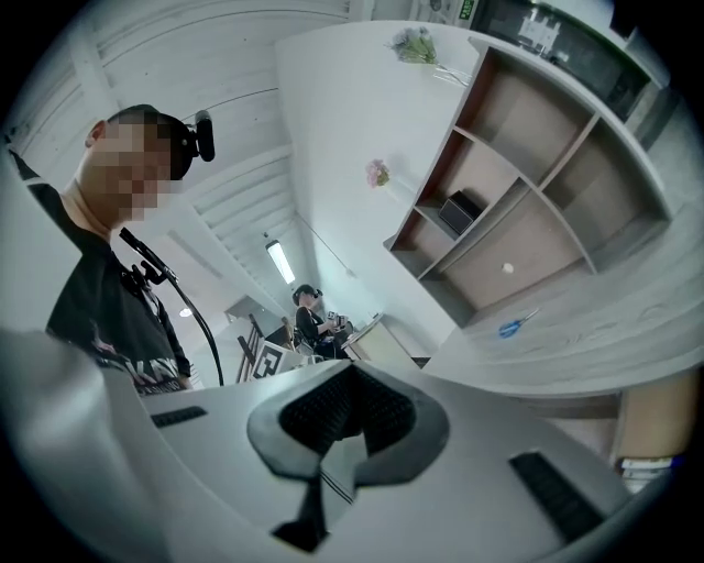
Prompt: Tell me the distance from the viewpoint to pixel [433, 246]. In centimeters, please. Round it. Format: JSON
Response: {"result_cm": 73}

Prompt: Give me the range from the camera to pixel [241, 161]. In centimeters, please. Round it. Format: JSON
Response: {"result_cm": 116}

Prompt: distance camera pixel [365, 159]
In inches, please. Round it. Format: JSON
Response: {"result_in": 31}

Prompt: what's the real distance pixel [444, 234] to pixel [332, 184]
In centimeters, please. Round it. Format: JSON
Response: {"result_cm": 99}

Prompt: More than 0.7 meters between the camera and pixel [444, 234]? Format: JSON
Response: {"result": false}

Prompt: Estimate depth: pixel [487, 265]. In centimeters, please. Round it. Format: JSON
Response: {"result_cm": 55}

